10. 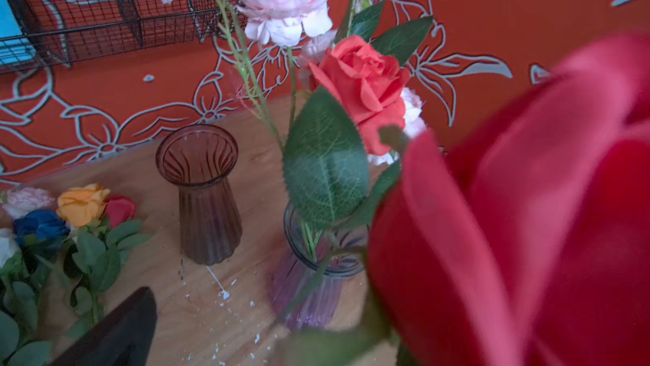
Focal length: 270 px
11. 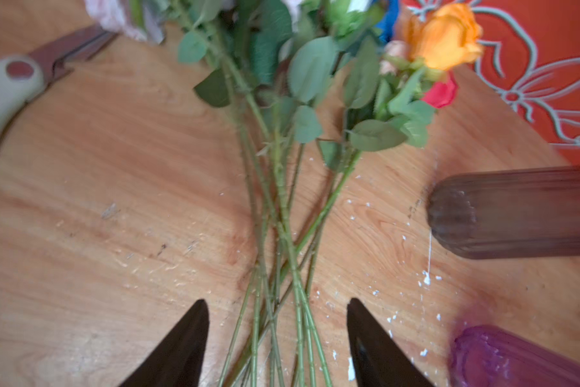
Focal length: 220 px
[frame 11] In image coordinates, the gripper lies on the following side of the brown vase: left.
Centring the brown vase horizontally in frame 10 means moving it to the right.
